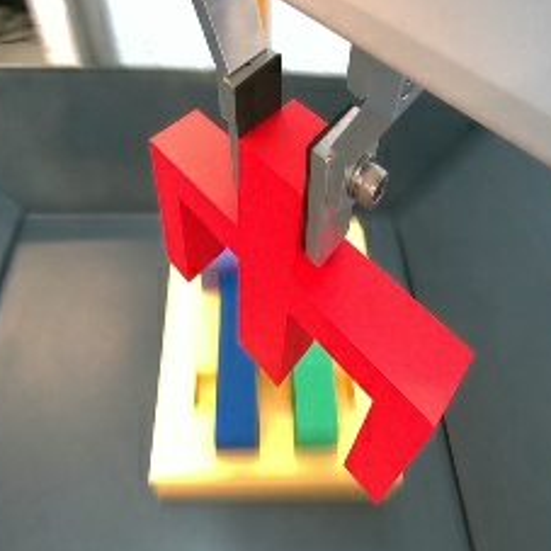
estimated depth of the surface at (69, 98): 440 millimetres.
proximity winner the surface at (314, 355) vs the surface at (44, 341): The surface at (314, 355).
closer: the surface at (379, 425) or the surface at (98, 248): The surface at (379, 425).
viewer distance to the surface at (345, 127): 111 millimetres.
